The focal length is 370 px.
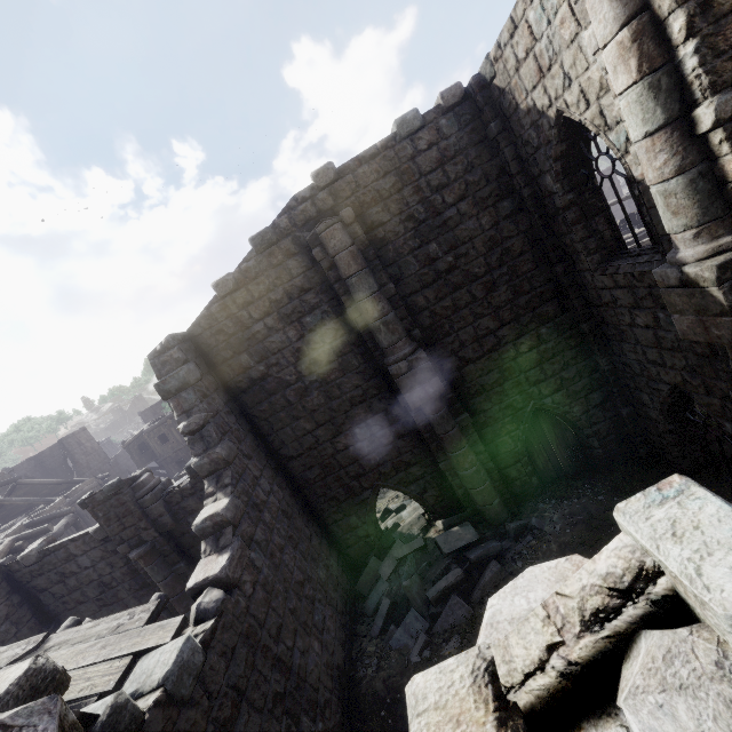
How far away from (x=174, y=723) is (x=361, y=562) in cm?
741

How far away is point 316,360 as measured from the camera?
9.88m

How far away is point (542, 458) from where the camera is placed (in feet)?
35.4

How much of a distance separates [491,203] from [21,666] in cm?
1096

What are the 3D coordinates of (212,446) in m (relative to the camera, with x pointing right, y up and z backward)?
(-3.53, -1.85, -8.39)

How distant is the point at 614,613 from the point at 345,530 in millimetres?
10732

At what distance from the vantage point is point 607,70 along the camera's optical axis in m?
4.80

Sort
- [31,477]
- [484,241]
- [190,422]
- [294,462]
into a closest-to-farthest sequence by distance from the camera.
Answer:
[190,422] < [484,241] < [294,462] < [31,477]

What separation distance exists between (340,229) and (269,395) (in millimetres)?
4742

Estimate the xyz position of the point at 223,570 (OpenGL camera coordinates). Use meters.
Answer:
(-2.48, -3.56, -6.38)

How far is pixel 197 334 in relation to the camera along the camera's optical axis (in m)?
9.67

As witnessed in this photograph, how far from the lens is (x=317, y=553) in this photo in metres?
9.91

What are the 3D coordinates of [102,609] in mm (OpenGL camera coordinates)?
(-8368, -7715, -11617)

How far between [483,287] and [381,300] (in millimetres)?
2727

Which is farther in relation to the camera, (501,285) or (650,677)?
(501,285)

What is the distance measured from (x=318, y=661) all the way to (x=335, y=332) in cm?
731

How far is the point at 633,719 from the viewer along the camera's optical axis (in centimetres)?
103

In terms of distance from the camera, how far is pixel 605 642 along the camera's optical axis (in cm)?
125

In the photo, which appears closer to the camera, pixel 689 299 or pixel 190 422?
pixel 689 299

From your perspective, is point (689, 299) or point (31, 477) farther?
point (31, 477)

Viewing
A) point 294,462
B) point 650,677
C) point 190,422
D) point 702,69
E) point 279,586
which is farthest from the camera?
point 294,462

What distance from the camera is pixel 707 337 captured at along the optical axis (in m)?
5.31

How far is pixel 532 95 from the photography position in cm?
705
